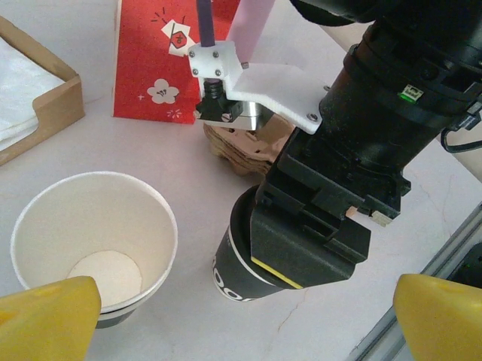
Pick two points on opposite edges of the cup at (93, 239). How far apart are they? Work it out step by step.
Real size ≈ 8.8 cm
Endpoints: (27, 204), (165, 279)
Size in pixels = √((165 - 27)² + (279 - 204)²) = 157 px
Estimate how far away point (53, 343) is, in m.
0.073
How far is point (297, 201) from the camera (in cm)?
14.3
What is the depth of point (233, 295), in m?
0.284
